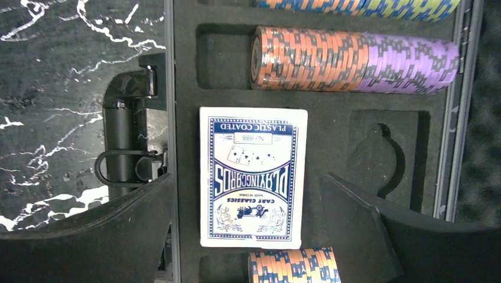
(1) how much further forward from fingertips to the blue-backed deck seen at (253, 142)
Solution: 2.2 centimeters forward.
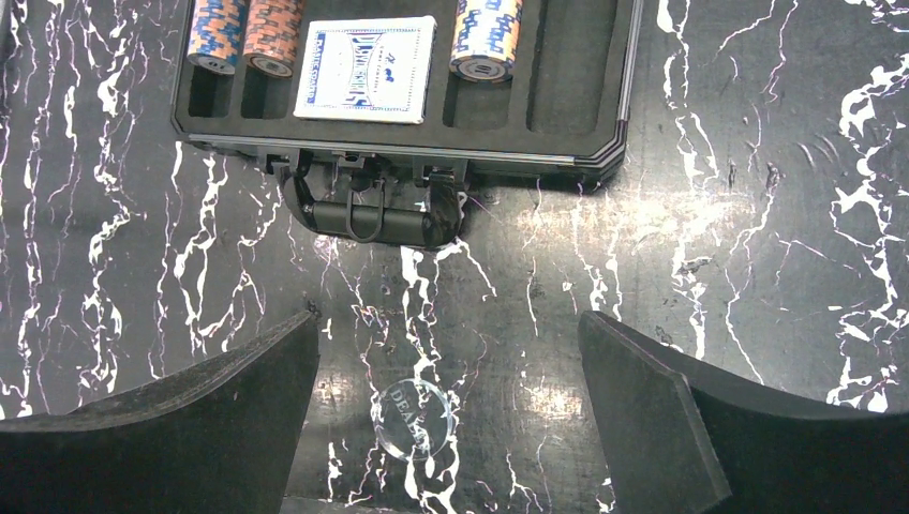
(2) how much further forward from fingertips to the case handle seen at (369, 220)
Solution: 15.2 centimeters forward.
